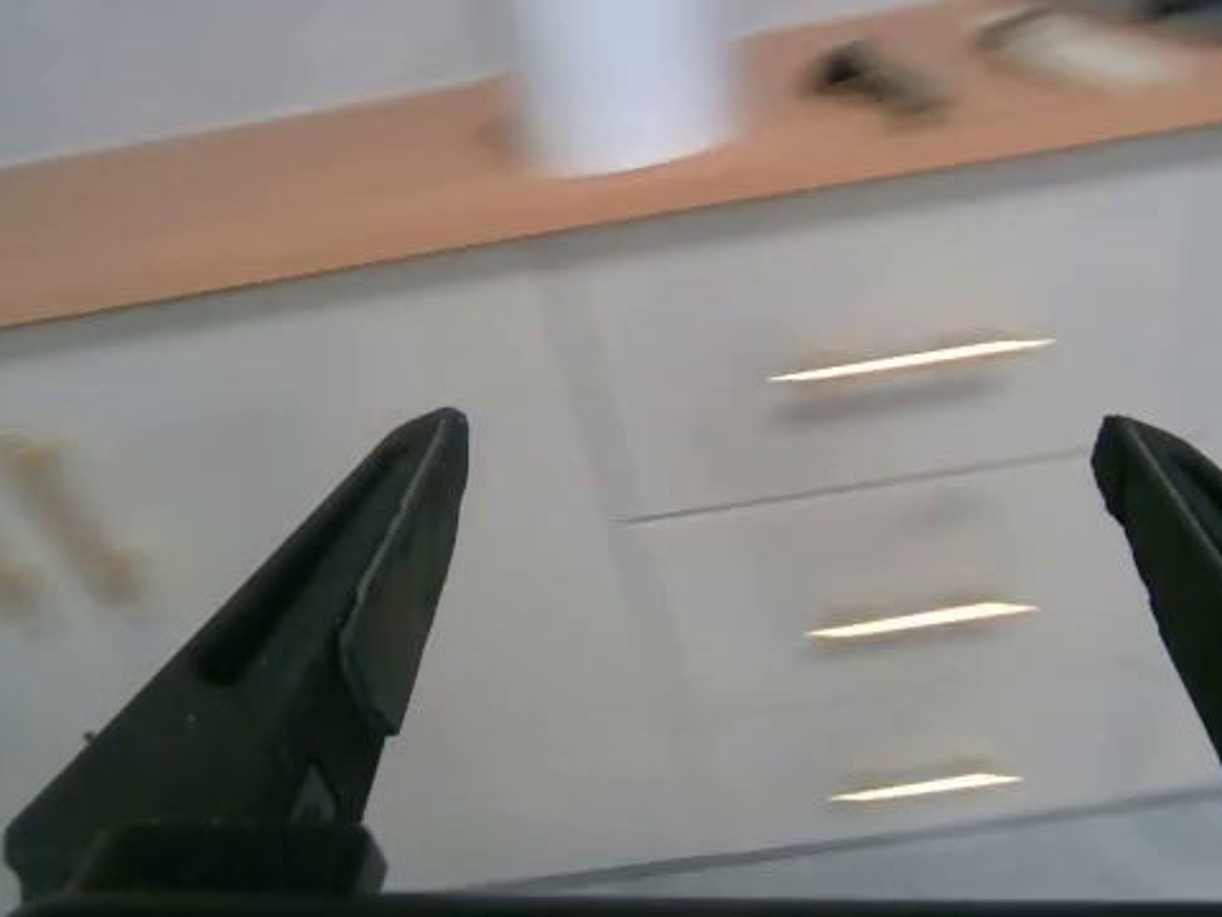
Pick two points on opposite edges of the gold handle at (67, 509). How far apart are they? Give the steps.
Physical size ≈ 13.7 cm
Opposite edges: (6, 431), (137, 598)
Size in pixels = √((137 − 6)² + (598 − 431)²) = 212 px
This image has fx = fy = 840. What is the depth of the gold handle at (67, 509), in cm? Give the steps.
Distance from the camera = focal length × physical size ÷ size in pixels = 840 × 13.7 ÷ 212 = 54.3 cm
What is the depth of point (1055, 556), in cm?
61.3
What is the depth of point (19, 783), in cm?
68.2
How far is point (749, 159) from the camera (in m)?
0.461
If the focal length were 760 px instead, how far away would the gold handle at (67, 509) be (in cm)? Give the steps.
Distance from the camera = focal length × physical size ÷ size in pixels = 760 × 13.7 ÷ 212 = 49.1 cm
